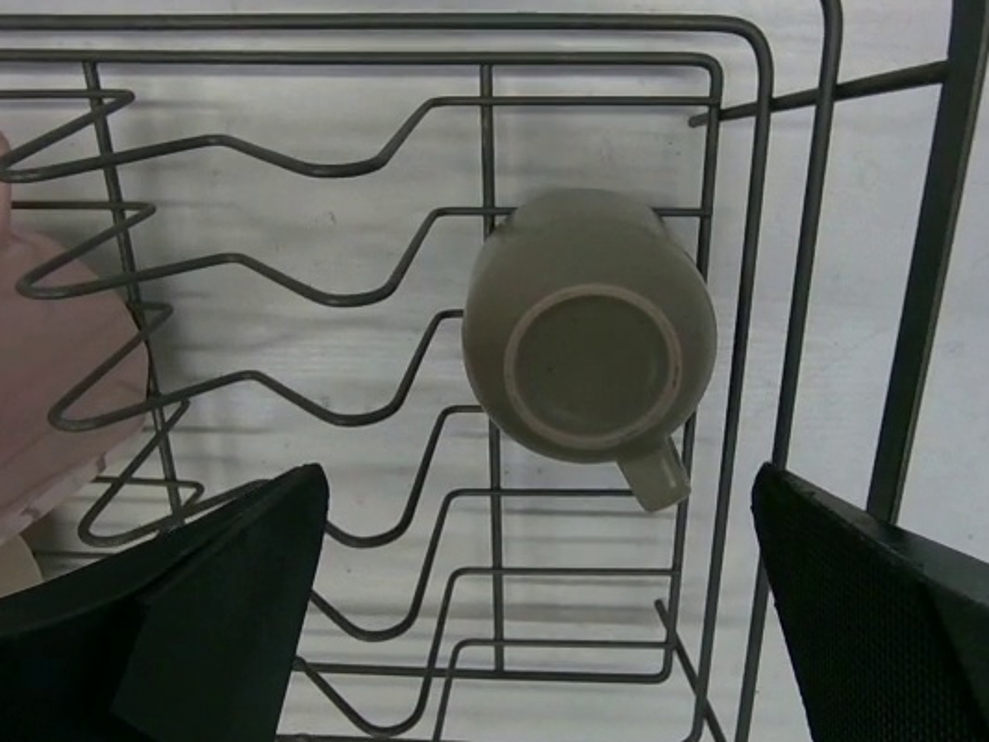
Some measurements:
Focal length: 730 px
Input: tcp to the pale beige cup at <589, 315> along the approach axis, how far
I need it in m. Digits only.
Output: 0.031
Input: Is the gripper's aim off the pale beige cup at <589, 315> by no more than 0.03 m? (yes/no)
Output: yes
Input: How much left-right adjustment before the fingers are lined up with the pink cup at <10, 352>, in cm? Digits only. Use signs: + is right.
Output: -12.8
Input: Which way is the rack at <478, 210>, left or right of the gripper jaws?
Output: left
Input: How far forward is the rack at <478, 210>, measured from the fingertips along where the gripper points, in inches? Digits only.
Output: 3.8
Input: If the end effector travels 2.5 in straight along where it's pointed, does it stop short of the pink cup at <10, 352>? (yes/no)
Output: no
